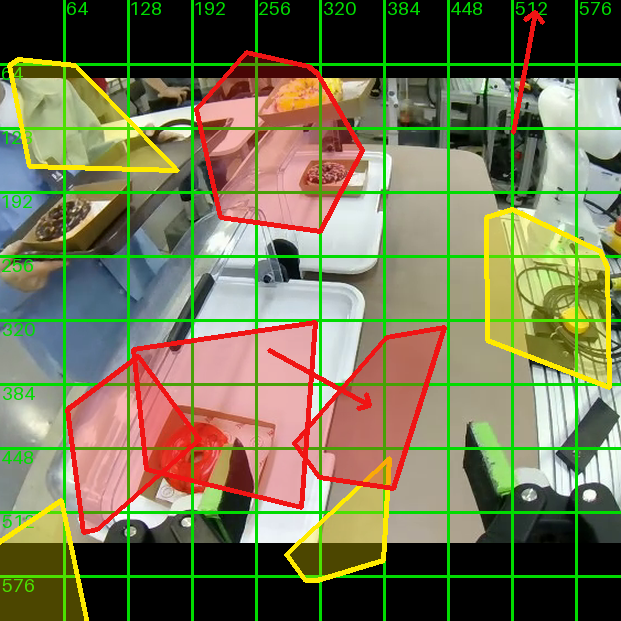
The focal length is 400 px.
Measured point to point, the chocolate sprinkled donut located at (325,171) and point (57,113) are 58 centimeters apart.
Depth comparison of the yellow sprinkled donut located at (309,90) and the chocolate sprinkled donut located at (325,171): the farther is the chocolate sprinkled donut.
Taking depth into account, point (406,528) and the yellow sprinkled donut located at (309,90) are 54 centimeters apart.
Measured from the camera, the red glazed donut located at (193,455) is 44 centimeters away.
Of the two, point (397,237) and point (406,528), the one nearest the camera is point (406,528).
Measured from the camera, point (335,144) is 94 centimeters away.
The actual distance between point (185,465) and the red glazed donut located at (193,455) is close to 2 centimeters.
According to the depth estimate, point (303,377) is 54 centimeters from the camera.
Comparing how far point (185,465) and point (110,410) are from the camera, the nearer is point (110,410).
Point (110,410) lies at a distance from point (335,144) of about 83 centimeters.
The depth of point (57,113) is 55 centimeters.
